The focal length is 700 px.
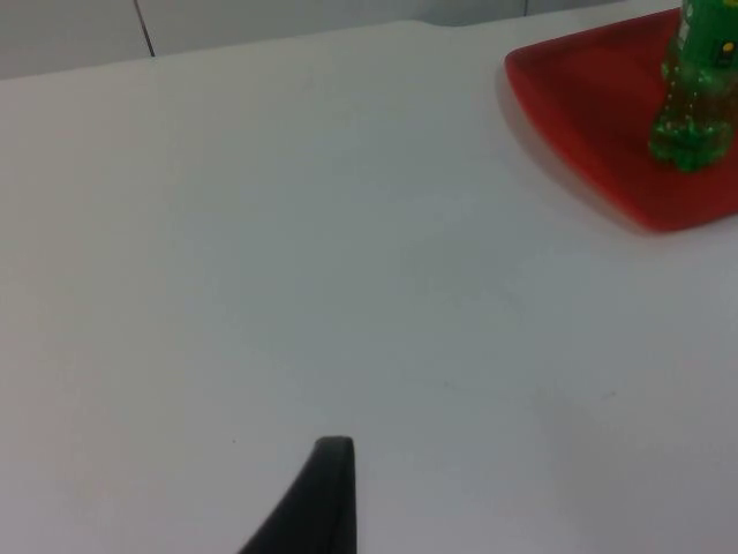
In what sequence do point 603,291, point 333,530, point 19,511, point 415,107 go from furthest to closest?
point 415,107, point 603,291, point 19,511, point 333,530

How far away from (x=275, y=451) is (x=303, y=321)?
99 millimetres

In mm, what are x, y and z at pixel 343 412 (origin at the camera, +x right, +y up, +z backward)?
(-19, -77, -442)

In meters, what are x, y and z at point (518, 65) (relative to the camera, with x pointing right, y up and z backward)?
(0.132, 0.205, -0.651)

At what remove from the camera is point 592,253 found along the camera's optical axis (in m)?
0.520

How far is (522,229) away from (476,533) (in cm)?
24.1

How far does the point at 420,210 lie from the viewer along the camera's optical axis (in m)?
0.558

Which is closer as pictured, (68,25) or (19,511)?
(19,511)

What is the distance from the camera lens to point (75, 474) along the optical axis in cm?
42.3

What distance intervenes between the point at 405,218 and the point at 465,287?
0.083 m

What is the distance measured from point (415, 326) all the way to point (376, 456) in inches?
3.96

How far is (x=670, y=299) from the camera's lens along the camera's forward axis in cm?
48.9

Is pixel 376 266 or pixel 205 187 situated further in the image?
pixel 205 187

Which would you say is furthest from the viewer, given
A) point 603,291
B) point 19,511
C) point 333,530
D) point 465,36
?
point 465,36

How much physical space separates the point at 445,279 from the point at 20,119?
43.6 cm

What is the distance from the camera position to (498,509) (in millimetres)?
398

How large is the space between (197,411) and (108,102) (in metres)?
0.367

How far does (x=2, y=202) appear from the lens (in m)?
0.587

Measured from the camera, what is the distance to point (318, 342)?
0.479m

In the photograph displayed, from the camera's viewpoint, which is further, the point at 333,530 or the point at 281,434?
the point at 281,434

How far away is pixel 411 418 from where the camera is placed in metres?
0.437

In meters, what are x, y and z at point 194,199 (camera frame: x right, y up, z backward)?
(-0.146, 0.074, -0.579)

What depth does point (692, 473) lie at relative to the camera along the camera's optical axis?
0.406 metres
